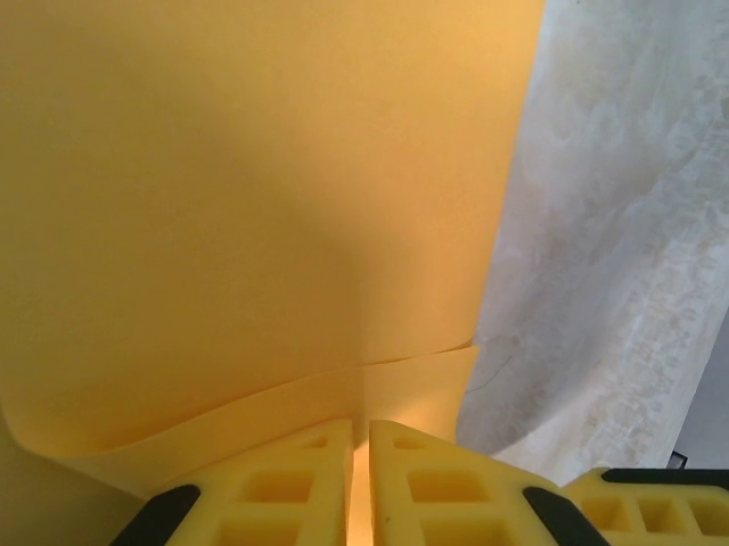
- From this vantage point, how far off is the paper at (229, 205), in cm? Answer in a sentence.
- The range from the camera to the paper at (229, 205) is 6.2 centimeters.
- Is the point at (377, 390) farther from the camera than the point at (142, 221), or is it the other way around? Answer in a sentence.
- For the point at (377, 390) versus the point at (142, 221), the deeper object is the point at (377, 390).
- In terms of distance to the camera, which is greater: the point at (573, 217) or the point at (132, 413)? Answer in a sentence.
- As for the point at (573, 217) and the point at (132, 413), the farther away is the point at (573, 217).
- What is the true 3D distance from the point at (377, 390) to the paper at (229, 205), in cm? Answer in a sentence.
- The real-world distance between the point at (377, 390) and the paper at (229, 205) is approximately 5.4 centimeters.
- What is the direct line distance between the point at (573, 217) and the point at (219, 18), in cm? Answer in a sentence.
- From the point at (573, 217) to the point at (219, 18) it is 11.5 centimeters.
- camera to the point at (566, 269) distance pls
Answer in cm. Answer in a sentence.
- The range from the camera to the point at (566, 269) is 14.1 centimeters.
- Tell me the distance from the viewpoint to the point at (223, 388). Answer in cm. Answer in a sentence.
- The camera depth at the point at (223, 388) is 7.1 centimeters.
